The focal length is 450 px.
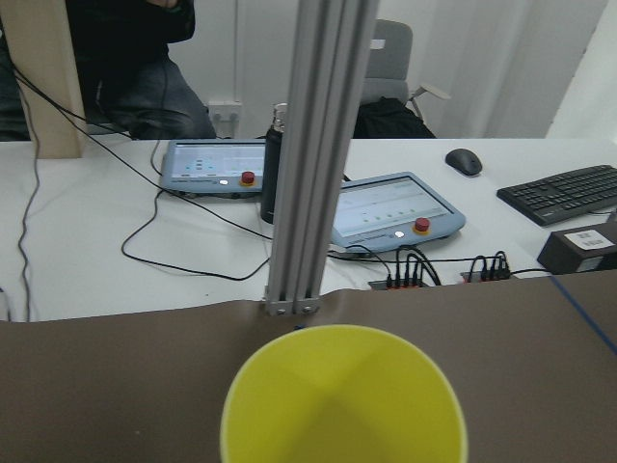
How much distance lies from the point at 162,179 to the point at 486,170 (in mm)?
813

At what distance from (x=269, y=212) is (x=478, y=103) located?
190.8cm

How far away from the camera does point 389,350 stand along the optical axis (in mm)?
158

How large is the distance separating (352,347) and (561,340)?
0.520 meters

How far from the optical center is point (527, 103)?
7.125ft

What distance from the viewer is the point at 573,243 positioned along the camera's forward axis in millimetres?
822

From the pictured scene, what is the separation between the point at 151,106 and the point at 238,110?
4.118 feet

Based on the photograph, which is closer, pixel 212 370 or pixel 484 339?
pixel 212 370

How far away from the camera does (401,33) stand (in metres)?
2.011

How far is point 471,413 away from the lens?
47.3 centimetres

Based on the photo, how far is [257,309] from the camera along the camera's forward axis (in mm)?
553

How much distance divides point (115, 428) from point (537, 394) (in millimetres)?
446

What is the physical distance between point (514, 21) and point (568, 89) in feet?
1.396

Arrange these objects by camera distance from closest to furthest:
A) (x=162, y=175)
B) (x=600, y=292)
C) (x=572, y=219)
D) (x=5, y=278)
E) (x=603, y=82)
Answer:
1. (x=600, y=292)
2. (x=5, y=278)
3. (x=162, y=175)
4. (x=572, y=219)
5. (x=603, y=82)

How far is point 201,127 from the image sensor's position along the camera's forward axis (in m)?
1.185

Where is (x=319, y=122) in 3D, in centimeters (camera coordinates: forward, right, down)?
(40.5, 1.0, -10.0)

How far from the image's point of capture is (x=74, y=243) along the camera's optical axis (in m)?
0.784

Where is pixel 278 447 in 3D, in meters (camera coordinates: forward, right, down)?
(0.168, -0.011, 0.080)

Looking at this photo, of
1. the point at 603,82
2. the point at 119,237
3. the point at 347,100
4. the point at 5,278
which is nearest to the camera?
the point at 347,100

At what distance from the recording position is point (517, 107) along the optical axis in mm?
2229

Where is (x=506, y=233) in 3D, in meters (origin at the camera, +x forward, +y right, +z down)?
(0.946, 0.419, 0.001)

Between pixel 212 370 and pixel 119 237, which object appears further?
pixel 119 237

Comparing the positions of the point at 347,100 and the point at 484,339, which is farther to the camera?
the point at 484,339
